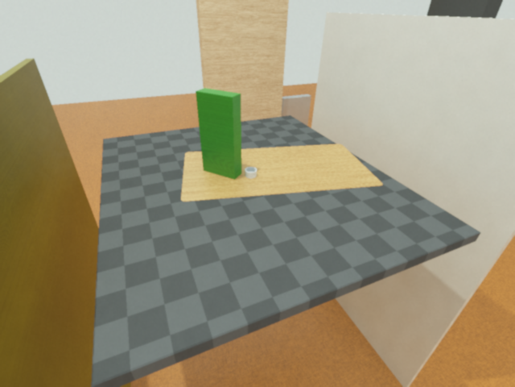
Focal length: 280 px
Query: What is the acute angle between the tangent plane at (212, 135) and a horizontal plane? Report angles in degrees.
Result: Roughly 90 degrees.
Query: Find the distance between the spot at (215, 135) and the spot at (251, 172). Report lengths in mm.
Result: Roughly 152 millimetres.
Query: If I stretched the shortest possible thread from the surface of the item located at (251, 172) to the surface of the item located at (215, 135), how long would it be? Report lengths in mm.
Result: Roughly 11 millimetres.
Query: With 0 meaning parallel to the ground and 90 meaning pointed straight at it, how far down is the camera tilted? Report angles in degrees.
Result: Roughly 33 degrees.
